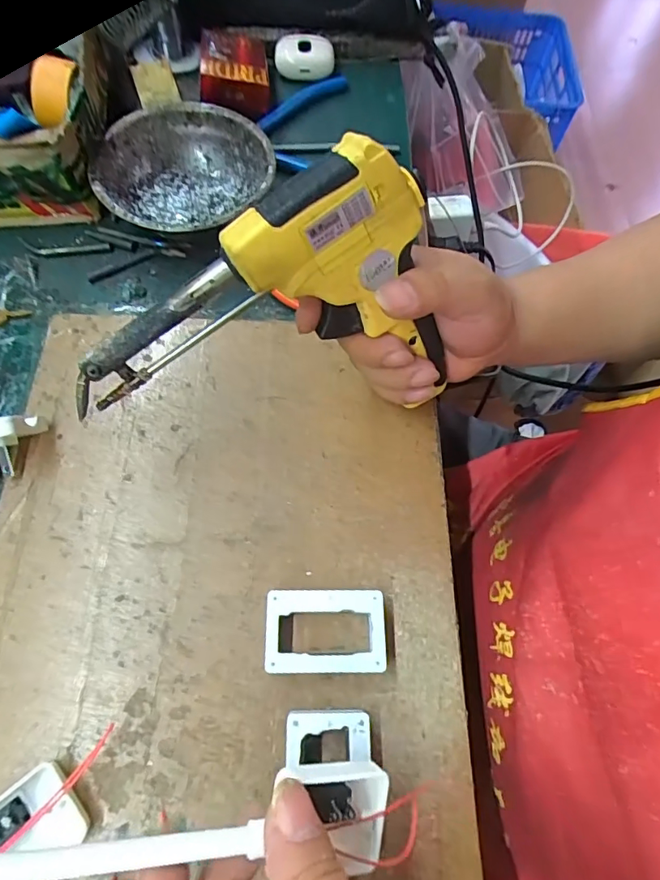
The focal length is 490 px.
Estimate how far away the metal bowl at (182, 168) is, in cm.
36.5
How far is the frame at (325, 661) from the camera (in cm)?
25.7
